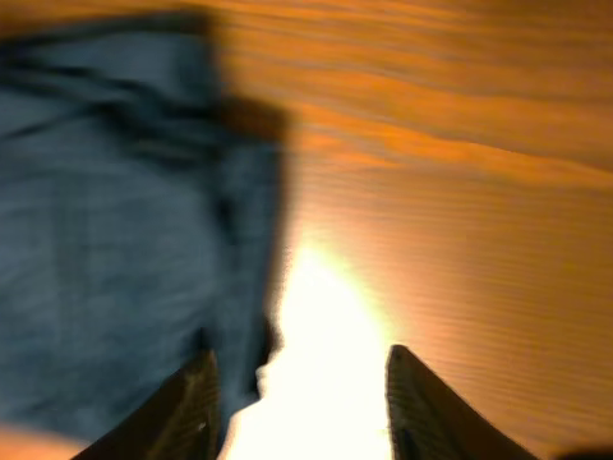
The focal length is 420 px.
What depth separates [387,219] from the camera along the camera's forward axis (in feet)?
0.831

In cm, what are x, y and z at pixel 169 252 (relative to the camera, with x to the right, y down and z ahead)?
(-9.2, 1.5, 27.7)

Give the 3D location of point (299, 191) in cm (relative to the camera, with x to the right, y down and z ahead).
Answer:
(-0.4, -2.4, 25.8)

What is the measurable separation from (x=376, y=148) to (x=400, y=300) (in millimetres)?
97

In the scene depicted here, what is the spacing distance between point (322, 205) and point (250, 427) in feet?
0.588

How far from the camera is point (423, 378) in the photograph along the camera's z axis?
0.260ft

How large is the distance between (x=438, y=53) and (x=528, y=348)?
185 mm

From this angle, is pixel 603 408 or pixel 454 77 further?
pixel 603 408

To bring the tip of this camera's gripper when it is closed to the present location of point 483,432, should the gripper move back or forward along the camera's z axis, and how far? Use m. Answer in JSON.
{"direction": "back", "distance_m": 0.033}

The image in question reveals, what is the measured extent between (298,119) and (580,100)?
15.3 centimetres

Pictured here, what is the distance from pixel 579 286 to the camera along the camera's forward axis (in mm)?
243

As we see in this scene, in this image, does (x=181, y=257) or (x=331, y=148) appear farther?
(x=181, y=257)

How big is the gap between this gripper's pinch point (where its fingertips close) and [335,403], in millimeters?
217

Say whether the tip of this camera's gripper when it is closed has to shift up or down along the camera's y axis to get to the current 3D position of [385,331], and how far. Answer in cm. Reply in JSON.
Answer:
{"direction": "down", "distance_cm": 3.2}

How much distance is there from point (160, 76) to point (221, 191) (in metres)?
0.079

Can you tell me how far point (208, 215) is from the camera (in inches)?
10.13

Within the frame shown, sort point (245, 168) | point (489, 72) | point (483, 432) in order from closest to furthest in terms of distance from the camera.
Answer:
point (483, 432), point (489, 72), point (245, 168)

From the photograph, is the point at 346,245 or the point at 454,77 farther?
the point at 346,245

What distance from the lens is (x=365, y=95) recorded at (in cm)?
23.8

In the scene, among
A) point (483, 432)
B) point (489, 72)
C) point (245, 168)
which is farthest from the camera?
point (245, 168)

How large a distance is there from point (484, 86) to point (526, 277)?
0.114 meters

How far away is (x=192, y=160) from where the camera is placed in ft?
0.821

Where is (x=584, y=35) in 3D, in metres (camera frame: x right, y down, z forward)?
(0.142, -0.100, 0.212)

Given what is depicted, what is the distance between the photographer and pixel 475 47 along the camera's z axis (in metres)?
0.222

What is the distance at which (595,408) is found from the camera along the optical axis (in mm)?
259

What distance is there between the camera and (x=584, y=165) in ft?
0.746

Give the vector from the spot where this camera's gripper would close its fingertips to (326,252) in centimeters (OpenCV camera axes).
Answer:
(1.4, -2.0, 17.0)
